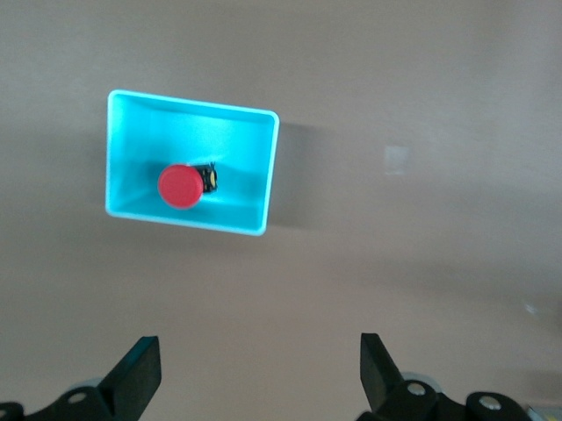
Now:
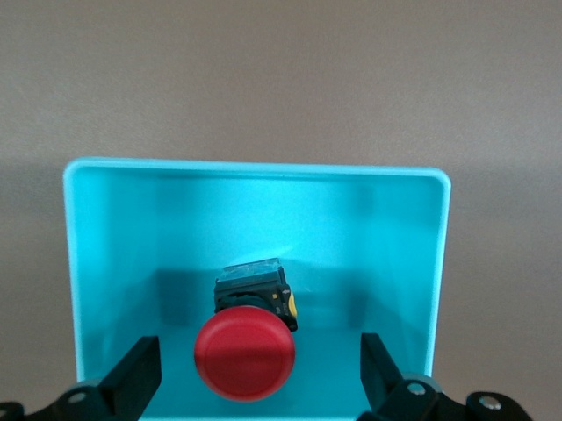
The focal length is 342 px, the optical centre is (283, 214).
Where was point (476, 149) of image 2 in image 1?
[329, 112]
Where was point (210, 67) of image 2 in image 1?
[185, 51]
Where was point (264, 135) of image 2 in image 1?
[212, 92]
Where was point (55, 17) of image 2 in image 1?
[105, 15]
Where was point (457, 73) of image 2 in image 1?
[321, 68]
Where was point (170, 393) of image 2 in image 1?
[147, 210]
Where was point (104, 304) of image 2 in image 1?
[120, 163]
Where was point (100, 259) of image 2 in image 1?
[120, 140]
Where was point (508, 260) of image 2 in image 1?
[345, 179]
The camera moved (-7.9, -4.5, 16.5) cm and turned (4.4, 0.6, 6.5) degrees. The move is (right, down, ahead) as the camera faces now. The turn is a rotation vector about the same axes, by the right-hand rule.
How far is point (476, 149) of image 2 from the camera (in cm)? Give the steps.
Match in image 1: (329, 112)
Lens distortion: small
Corrected for the turn = (329, 112) rotated by (-4.4, -0.6, -6.5) degrees = (314, 136)
Shift in x = 314 - 476 = -162 px
Pixels from centre = 314 - 283 = 31 px
Depth = (focal length * move right - pixels from centre * move ahead) / shift = (342 * (-7.9) - 31 * 16.5) / (-162) = (-2701.8 - 511.5) / (-162) = -3213.3 / (-162) = 19.8 cm
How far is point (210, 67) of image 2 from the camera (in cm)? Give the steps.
Match in image 1: (185, 51)
Lens distortion: small
Corrected for the turn = (185, 51) rotated by (-4.4, -0.6, -6.5) degrees = (168, 93)
Shift in x = 168 - 210 = -42 px
Pixels from centre = 168 - 283 = -115 px
Depth = (focal length * move right - pixels from centre * move ahead) / shift = (342 * (-7.9) - (-115) * 16.5) / (-42) = (-2701.8 - (-1897.5)) / (-42) = -804.3 / (-42) = 19.1 cm
